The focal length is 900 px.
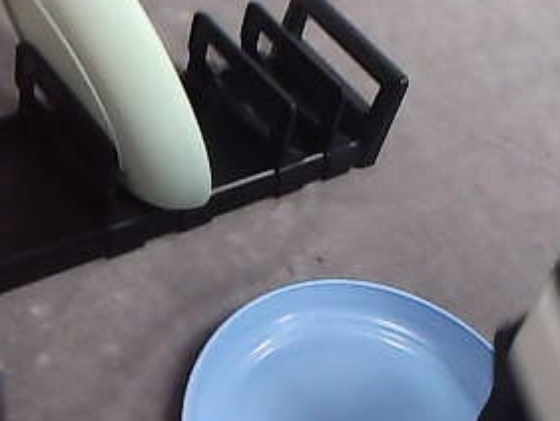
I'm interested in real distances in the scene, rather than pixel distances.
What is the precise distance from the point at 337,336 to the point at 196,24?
8.92 inches

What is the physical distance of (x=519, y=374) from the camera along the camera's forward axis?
274 mm

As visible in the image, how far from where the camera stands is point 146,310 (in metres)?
0.514

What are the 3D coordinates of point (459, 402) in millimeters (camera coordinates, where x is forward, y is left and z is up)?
(514, -102, -109)

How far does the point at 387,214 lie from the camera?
0.618m

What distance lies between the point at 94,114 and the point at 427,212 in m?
0.265

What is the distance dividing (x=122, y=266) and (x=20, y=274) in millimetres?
58

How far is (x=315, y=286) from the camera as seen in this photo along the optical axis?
523 mm

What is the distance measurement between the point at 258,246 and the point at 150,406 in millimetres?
134

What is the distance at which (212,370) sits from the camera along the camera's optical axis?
47.2 cm

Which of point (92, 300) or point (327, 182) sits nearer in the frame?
point (92, 300)

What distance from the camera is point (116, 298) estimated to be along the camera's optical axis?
0.515 metres

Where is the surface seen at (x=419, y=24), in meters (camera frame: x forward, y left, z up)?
(0.806, -0.126, 0.168)

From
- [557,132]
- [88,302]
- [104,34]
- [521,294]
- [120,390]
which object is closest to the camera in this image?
[104,34]

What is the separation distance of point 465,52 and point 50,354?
473 millimetres

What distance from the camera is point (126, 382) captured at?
1.573ft

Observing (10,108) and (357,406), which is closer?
(357,406)

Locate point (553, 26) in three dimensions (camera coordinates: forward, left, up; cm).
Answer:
(86.9, -26.9, 18.1)

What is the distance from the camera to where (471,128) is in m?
0.714

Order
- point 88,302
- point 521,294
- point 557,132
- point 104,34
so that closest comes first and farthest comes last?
point 104,34, point 88,302, point 521,294, point 557,132

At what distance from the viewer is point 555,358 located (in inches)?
9.83

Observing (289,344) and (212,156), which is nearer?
(289,344)

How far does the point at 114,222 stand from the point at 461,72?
0.375 metres
